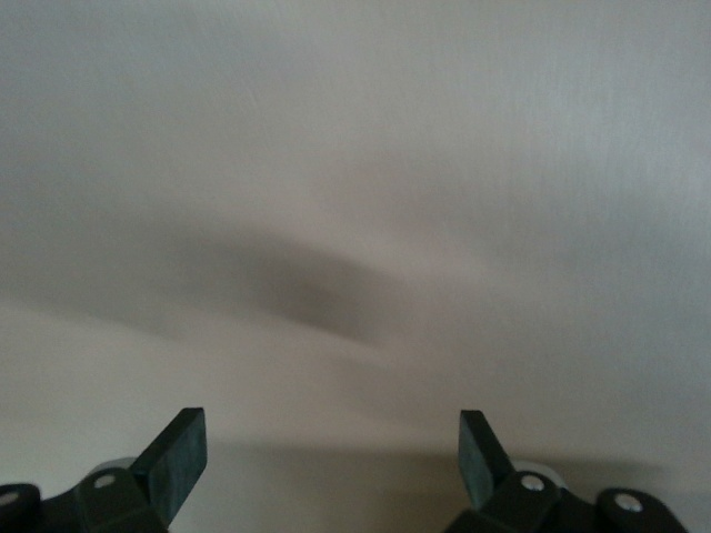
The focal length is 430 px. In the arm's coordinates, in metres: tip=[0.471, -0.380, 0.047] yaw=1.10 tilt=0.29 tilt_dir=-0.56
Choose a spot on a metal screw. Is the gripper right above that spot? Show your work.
Metal screw: pixel (626, 500)
Where the gripper would land: (340, 357)
Error right in the picture ≈ 0.072 m
Error up in the picture ≈ 0.035 m (measured parallel to the ground, though from here the point appears below the landing spot)
Picture right, in the arm's axes = (cos(yaw), sin(yaw)) = (cos(1.10), sin(1.10)) = (0.454, 0.891)
Picture up, in the arm's axes = (-sin(yaw), cos(yaw)) = (-0.891, 0.454)
Move = error right · picture right + error up · picture up = 0.072 · (0.454, 0.891) + 0.035 · (-0.891, 0.454) = (0.002, 0.080) m
Target = tip + move = (0.471, -0.380) + (0.002, 0.080) = (0.473, -0.300) m
Length of the move = √(0.002² + 0.080²) = 0.080 m
Lined up (within 0.02 m)? 0.080 ≥ 0.02, so no
